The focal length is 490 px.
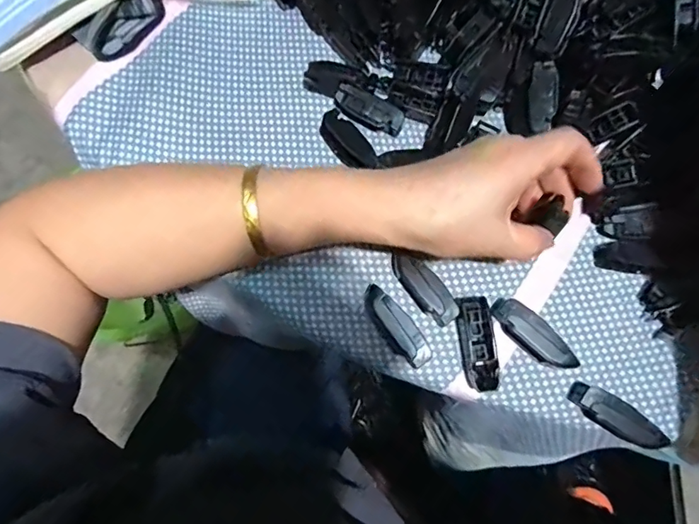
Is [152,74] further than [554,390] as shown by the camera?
Yes

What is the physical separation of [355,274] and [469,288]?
0.239 feet

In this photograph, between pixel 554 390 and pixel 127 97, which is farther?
pixel 127 97

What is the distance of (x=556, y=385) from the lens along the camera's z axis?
29.8 cm

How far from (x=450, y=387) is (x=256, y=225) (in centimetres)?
15.2

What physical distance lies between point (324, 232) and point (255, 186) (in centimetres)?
4.6

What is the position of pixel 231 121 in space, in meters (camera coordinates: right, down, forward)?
(-0.082, -0.097, 0.340)

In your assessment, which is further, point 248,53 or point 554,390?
point 248,53

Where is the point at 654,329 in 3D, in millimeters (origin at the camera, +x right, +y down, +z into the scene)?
(192, 43, 307)

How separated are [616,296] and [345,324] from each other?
17.4 cm

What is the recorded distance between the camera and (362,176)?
0.862 feet

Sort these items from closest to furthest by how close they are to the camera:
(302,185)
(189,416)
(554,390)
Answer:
(302,185) → (554,390) → (189,416)

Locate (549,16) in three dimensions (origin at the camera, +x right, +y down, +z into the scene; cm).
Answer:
(12.3, -15.1, 30.0)

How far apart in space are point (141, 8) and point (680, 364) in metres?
0.429

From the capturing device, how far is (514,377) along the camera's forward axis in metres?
0.298

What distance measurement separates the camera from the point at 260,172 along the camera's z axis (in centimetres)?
27.0

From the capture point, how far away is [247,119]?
340mm

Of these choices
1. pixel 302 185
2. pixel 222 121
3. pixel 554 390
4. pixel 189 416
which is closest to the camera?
pixel 302 185

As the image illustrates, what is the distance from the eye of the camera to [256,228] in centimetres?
26.2

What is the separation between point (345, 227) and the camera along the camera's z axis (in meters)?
0.253

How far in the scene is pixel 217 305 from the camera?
502mm

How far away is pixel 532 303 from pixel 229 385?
33.1 centimetres

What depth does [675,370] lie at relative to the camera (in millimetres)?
301
